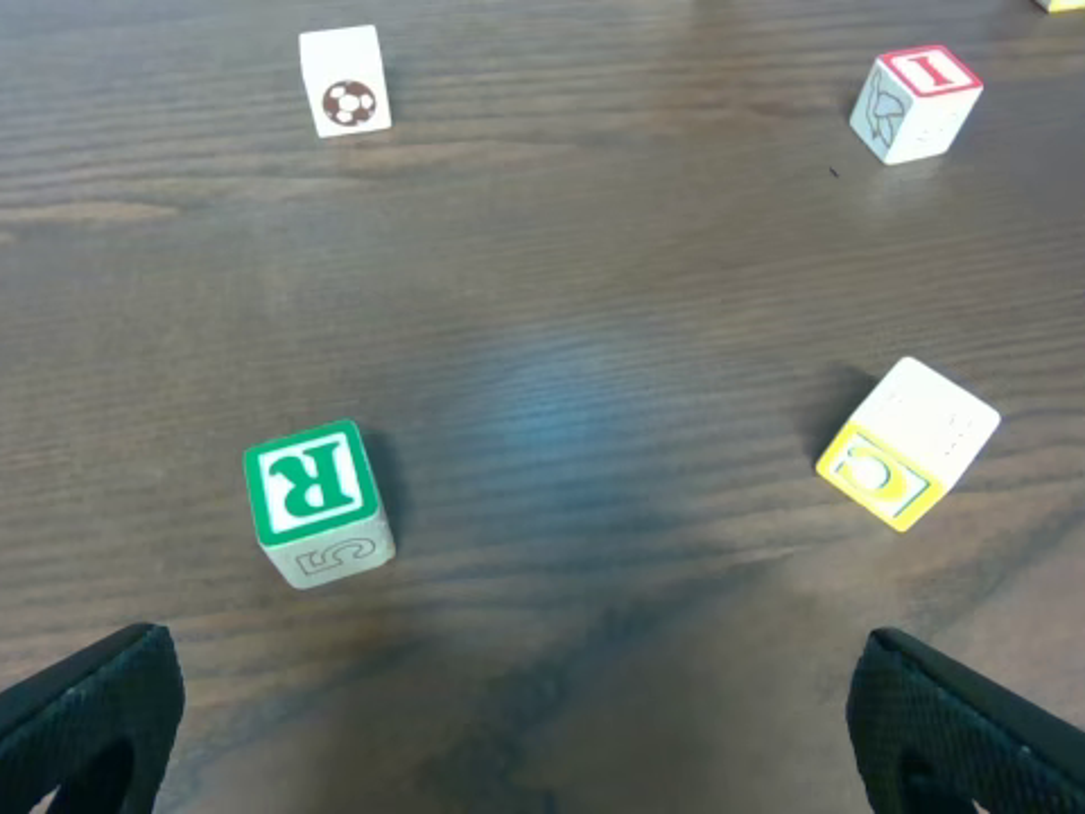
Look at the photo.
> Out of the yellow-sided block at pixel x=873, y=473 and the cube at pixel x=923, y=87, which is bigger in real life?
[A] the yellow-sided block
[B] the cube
[B] the cube
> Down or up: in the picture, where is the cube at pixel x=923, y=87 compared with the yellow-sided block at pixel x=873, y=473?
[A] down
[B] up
[B] up
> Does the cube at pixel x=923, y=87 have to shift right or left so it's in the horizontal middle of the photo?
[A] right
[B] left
[B] left
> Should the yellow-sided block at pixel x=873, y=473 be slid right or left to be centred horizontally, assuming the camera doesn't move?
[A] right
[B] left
[B] left
